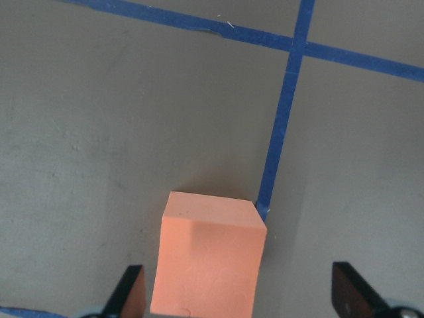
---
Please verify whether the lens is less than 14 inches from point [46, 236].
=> Yes.
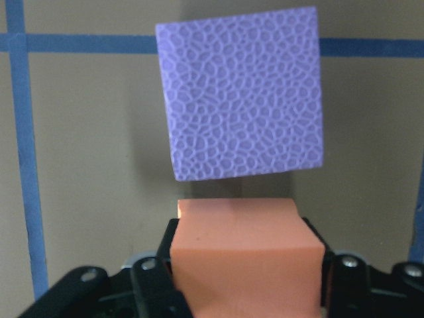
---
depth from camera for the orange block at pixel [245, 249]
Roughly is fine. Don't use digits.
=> Four inches.
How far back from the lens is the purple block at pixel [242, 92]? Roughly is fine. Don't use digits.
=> Five inches.
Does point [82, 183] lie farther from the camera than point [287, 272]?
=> Yes.
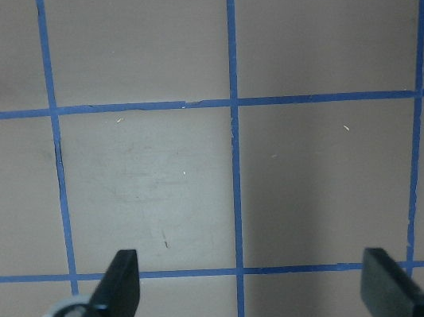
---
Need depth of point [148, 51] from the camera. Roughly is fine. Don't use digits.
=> Nineteen inches.
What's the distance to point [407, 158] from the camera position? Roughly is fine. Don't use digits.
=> Nineteen inches.
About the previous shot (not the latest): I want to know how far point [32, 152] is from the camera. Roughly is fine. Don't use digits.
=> Seven inches.
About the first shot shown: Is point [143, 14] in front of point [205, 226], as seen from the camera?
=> No.
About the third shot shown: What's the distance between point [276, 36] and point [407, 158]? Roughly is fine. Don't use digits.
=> Nine inches.
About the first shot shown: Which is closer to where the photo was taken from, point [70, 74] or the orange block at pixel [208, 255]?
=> The orange block at pixel [208, 255].
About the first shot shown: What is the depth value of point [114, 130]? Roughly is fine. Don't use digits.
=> Nine inches.
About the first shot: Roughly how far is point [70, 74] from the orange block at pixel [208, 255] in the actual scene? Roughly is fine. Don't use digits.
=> Six inches.
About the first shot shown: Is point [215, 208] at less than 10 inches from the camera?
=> Yes.
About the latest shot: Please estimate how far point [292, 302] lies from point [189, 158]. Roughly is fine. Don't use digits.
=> Ten inches.
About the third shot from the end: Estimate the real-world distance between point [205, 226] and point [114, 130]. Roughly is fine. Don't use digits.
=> Four inches.
